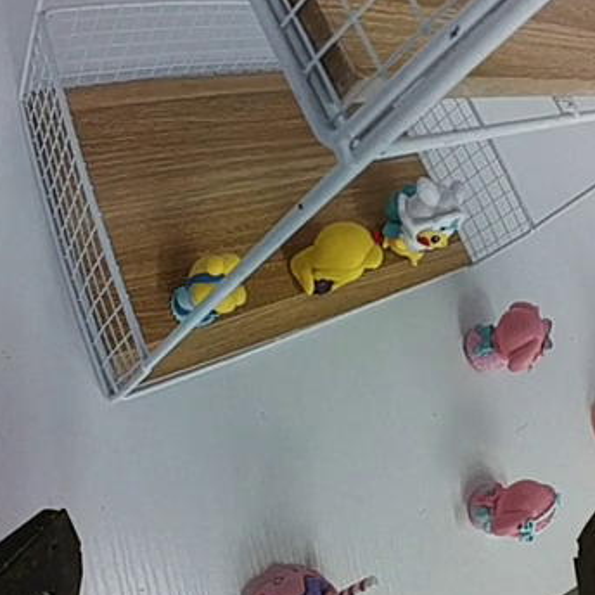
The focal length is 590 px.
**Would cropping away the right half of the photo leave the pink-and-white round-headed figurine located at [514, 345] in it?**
no

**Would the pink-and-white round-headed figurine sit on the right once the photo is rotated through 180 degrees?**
no

